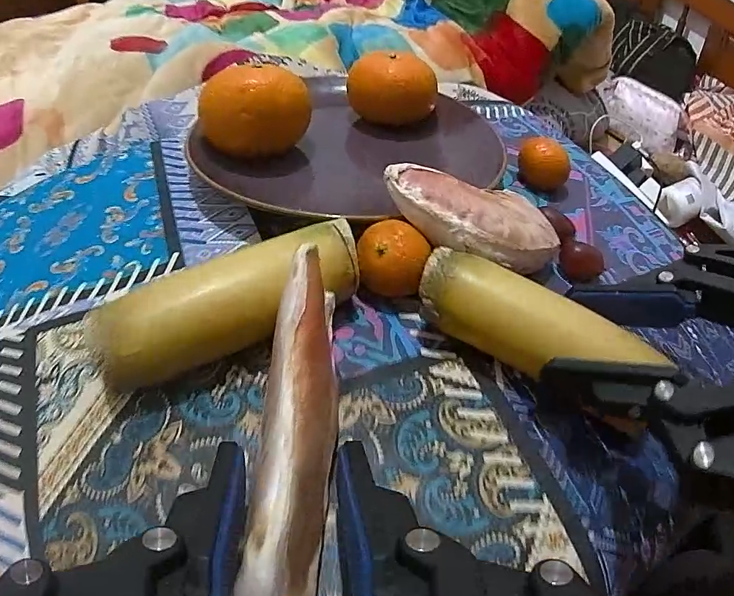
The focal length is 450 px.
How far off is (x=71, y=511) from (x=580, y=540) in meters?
0.180

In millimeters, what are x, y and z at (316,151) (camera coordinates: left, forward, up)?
(29, 265, 91)

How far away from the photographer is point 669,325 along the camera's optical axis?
15.3cm

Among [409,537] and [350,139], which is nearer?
[409,537]

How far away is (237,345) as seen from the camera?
158mm

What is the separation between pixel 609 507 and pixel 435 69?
56.8 centimetres

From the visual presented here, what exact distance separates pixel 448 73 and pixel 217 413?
56.5 centimetres

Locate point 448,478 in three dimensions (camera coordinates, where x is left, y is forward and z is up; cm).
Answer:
(-3.0, 14.1, -6.1)

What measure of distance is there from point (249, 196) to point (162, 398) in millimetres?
106

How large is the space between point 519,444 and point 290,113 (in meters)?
0.202

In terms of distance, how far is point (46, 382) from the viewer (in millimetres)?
148

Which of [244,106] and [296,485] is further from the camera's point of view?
[244,106]

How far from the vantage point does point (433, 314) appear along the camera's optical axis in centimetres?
17.3

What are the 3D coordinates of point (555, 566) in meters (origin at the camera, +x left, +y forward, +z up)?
(-0.038, 0.067, -0.048)

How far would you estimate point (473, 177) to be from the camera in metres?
0.245

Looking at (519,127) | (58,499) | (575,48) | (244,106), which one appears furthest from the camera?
(575,48)

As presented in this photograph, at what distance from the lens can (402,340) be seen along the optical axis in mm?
181

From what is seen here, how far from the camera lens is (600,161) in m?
0.656

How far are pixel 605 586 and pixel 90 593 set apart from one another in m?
0.154

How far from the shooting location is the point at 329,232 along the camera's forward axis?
0.175m

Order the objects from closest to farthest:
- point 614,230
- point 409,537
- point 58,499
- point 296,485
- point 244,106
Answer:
point 409,537, point 296,485, point 58,499, point 244,106, point 614,230

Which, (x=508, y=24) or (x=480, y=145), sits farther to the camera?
(x=508, y=24)

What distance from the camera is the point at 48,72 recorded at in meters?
0.410
